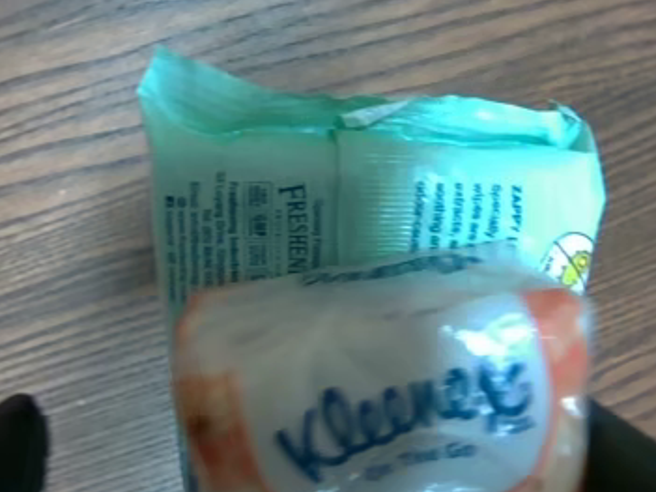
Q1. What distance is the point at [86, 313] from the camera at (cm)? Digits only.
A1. 19.7

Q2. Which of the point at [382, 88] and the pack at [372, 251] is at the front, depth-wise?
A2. pack at [372, 251]

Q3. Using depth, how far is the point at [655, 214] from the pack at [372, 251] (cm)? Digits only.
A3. 16.9

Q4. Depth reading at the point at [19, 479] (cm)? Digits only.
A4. 8.6

